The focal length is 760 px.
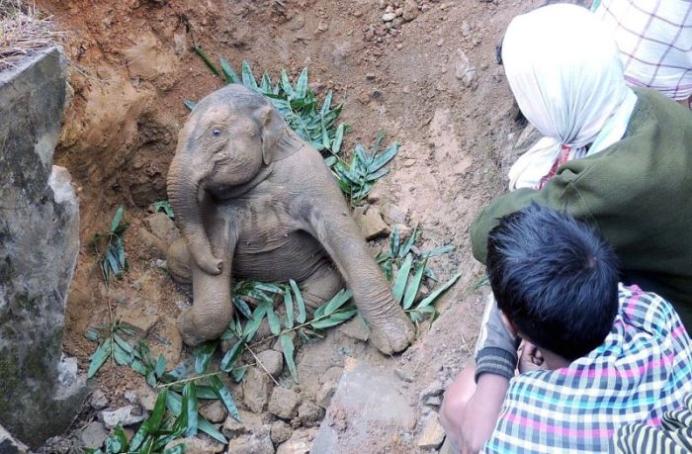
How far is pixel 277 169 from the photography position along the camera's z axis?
487cm

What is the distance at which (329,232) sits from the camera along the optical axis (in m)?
4.73

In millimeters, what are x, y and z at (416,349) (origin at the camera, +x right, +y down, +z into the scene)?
(388, 673, 4195)

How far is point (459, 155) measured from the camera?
496cm

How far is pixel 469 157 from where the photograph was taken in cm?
488

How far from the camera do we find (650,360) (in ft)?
6.70

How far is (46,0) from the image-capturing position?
15.1 ft

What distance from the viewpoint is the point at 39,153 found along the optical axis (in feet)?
12.1

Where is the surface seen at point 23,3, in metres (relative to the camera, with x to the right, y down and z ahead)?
(-1.77, -1.23, 4.19)

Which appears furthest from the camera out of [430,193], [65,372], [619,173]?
[430,193]

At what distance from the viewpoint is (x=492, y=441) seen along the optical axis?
2.09 meters

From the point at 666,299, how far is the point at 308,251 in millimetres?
2659

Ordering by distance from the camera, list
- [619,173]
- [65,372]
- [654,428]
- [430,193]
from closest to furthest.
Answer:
[654,428]
[619,173]
[65,372]
[430,193]

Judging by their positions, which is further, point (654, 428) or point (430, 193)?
point (430, 193)

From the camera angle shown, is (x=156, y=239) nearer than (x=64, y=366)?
No

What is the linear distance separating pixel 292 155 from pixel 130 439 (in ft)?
6.43

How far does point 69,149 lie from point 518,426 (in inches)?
134

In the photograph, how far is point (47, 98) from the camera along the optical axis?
368 centimetres

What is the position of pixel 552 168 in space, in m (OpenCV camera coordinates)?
(0.83, -0.24, 3.09)

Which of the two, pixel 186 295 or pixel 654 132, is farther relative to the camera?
pixel 186 295

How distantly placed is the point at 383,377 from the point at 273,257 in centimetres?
134

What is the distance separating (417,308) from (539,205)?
2.28 metres

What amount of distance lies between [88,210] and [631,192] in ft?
11.3
